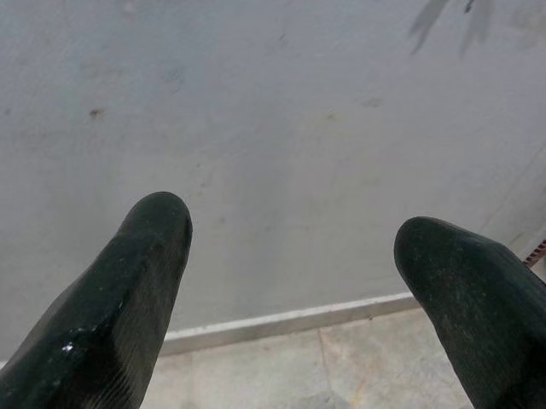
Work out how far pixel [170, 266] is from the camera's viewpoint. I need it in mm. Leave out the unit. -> 82
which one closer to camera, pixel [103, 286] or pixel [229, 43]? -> pixel [103, 286]
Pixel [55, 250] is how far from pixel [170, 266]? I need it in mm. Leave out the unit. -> 553
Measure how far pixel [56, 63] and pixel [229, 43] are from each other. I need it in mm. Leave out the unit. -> 187
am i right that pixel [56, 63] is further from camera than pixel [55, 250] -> No
